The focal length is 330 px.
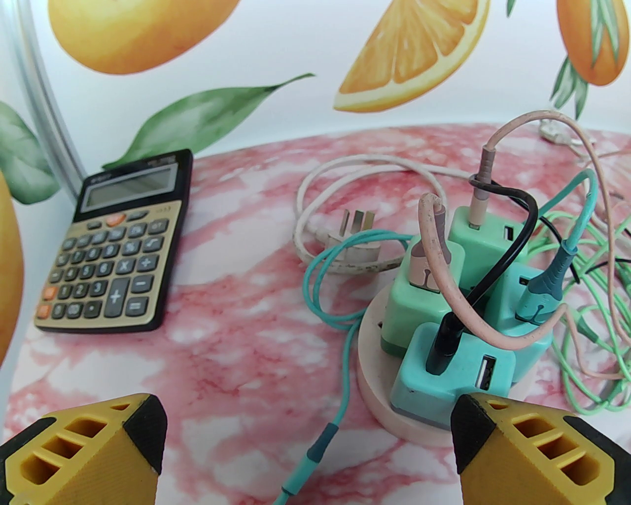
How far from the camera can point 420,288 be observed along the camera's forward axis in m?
0.121

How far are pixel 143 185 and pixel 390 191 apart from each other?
23.3cm

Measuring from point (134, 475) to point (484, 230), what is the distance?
0.536 feet

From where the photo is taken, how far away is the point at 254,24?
0.309 meters

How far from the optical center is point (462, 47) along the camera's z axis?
13.18 inches

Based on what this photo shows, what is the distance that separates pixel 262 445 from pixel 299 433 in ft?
0.069

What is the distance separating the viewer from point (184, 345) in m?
0.202

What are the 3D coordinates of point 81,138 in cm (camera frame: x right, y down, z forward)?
(-32.0, -16.4, 36.7)

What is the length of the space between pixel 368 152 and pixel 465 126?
15.5 centimetres

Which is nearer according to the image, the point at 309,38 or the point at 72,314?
the point at 72,314

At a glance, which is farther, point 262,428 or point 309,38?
point 309,38

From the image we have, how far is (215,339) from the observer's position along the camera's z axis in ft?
0.669

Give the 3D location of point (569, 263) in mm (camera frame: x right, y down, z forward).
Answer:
(85, 3, 81)

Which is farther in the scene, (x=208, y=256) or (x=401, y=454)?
(x=208, y=256)

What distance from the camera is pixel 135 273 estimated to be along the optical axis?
0.228 meters

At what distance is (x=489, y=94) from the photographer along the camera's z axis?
383mm

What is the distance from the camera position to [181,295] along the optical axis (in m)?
0.233
